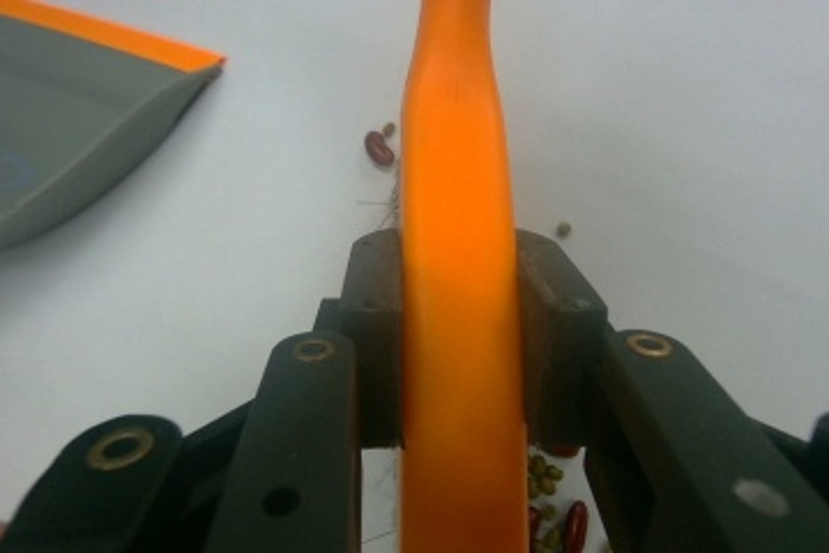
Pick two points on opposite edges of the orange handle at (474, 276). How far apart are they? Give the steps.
Physical size ≈ 2.0 cm
Endpoints: (404, 276), (514, 276)
Size in the image = 514 - 404 = 110 px
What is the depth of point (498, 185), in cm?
8.9
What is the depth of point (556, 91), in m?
0.183
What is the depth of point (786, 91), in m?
0.165
